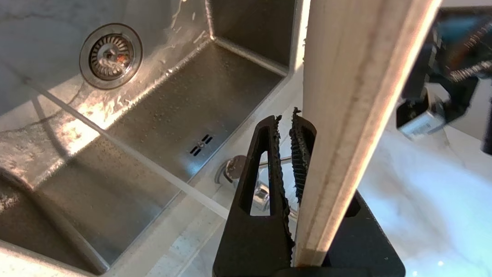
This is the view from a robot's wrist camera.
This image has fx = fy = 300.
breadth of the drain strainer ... 10.9 cm
